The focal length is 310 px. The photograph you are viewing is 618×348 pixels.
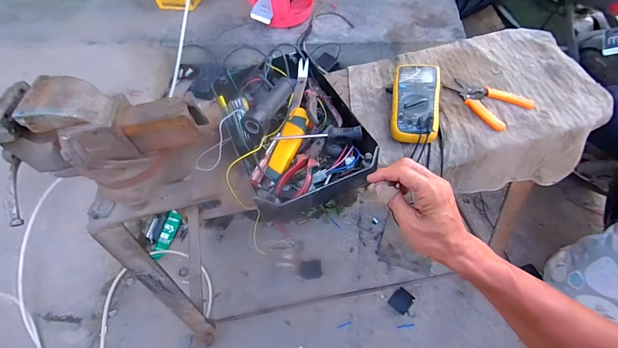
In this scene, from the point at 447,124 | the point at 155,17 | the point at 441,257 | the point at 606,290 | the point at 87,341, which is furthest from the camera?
the point at 155,17

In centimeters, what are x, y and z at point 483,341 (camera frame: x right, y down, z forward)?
(56.0, 53.8, 98.8)

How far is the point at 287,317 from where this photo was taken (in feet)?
3.544

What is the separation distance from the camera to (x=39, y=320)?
1.110 meters

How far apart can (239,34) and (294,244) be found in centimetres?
96.6

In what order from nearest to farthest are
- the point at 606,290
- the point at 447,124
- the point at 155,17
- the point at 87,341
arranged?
1. the point at 447,124
2. the point at 606,290
3. the point at 87,341
4. the point at 155,17

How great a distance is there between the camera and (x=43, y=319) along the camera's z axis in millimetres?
1115

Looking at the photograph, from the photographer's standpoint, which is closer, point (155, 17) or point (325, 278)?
point (325, 278)

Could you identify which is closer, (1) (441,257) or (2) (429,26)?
(1) (441,257)

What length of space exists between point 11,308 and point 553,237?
6.507 feet

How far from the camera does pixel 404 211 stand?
1.235 ft

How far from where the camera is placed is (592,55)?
3.869 feet

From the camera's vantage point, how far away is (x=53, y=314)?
1.122 meters

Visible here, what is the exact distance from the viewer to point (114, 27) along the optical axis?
4.875 feet

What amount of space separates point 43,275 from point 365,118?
1252 millimetres

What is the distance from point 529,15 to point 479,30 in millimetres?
494

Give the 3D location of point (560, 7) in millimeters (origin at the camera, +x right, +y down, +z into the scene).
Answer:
(1092, -724, 1335)

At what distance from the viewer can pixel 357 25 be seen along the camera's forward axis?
135.2 centimetres

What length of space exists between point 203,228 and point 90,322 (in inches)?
19.73

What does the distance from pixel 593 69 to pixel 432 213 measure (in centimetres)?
136.0

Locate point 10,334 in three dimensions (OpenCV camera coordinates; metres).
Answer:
(-1.076, 0.579, 1.111)

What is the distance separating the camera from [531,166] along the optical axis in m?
0.614
